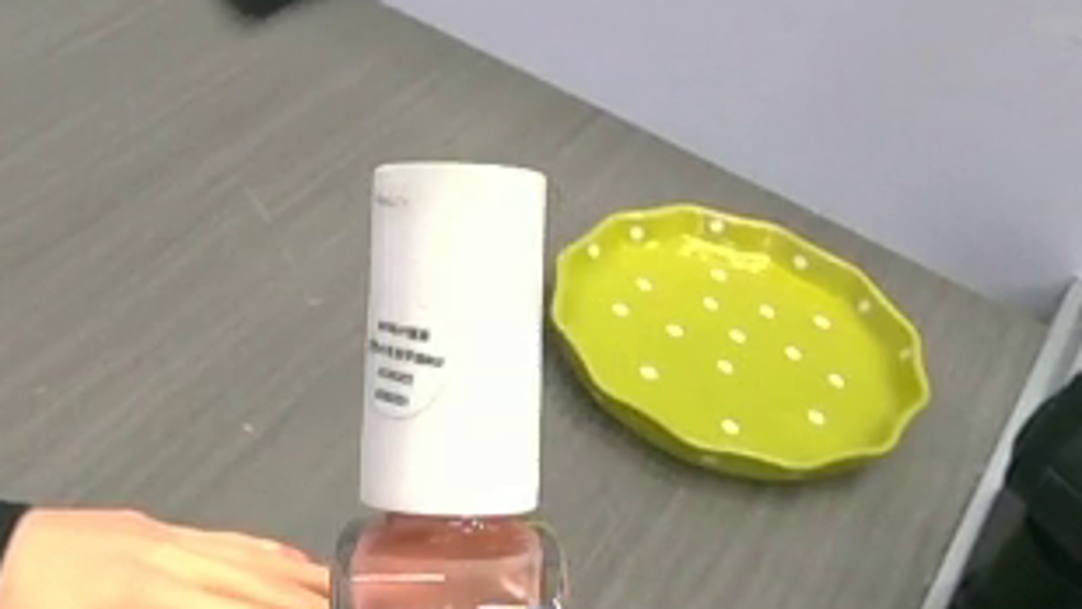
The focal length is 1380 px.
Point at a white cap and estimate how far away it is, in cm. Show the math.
Location: (453, 327)
Opposite edges: (449, 516), (457, 166)
Size in the image = √((457 - 449)² + (516 - 166)²) = 350 px
True size ≈ 2.8 cm
Depth = focal length × true size / size in the image = 1380 × 2.8 / 350 = 11.0 cm
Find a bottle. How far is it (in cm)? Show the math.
Location: (446, 575)
Opposite edges: (337, 554), (558, 554)
Size in the image = 558 - 337 = 221 px
True size ≈ 1.8 cm
Depth = focal length × true size / size in the image = 1380 × 1.8 / 221 = 11.2 cm
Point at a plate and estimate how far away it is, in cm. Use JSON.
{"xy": [758, 355], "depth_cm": 70.1}
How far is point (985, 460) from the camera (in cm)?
69.0
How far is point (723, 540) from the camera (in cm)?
61.4
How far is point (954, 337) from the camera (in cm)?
75.9
